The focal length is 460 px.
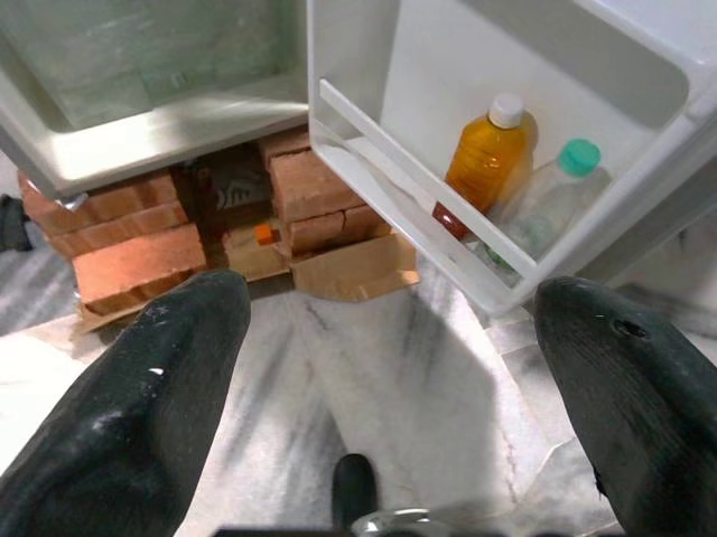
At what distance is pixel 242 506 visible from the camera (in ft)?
2.220

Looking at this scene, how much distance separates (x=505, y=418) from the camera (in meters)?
0.770

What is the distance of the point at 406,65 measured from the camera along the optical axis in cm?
47.8

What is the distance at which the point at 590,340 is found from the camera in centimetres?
7.9

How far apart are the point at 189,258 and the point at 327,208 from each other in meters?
0.251

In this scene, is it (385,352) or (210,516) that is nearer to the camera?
(210,516)

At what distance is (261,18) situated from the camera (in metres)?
0.648

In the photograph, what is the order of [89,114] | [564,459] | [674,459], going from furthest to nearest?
1. [564,459]
2. [89,114]
3. [674,459]

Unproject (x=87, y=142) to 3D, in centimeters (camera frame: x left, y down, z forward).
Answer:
(39.2, -17.8, 65.1)

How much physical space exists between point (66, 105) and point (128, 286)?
283mm

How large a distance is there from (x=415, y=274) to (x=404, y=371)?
0.184 metres

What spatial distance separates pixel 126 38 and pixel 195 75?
4.39 inches

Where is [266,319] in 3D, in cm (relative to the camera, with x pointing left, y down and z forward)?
(16.7, 9.5, 80.6)

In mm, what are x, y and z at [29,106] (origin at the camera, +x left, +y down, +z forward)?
(433, -209, 593)

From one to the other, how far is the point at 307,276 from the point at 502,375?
387 mm

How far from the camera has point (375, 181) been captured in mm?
550

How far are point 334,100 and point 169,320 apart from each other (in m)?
0.447

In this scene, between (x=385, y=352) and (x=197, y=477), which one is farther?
(x=385, y=352)

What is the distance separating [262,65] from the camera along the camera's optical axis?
72.0 cm

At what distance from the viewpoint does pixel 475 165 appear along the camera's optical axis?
426 millimetres

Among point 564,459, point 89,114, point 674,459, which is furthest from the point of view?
point 564,459

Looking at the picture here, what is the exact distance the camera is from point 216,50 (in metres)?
0.662

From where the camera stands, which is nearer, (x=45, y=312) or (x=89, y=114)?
(x=89, y=114)
